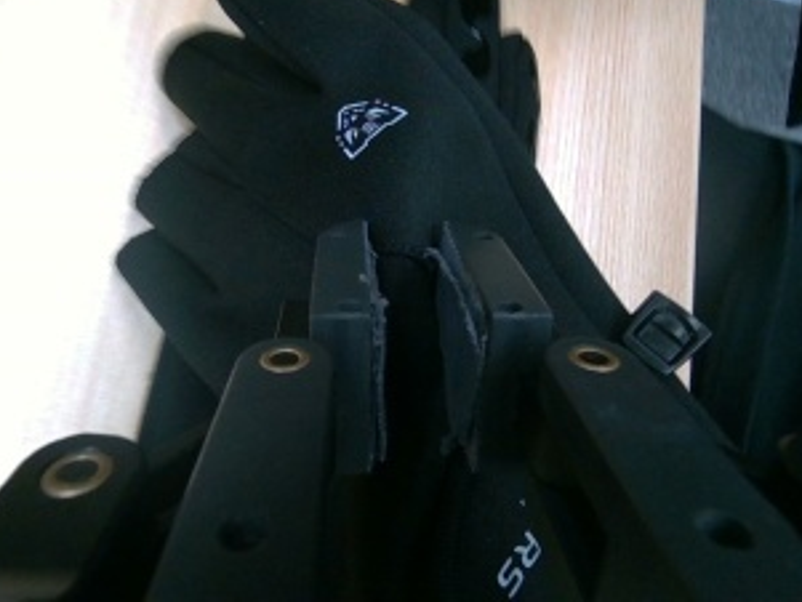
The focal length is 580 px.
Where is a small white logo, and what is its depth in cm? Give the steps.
Location: (366, 115)
Edges: (338, 140), (384, 104)
Apparent size = sqrt((384 - 338)^2 + (140 - 104)^2) = 58 px
Real size ≈ 1.0 cm
Distance from the camera = focal length * real size / apparent size = 580 * 1.0 / 58 = 10.0 cm
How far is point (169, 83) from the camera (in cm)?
17.2
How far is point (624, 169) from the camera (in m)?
0.191
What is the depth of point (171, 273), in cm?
13.4
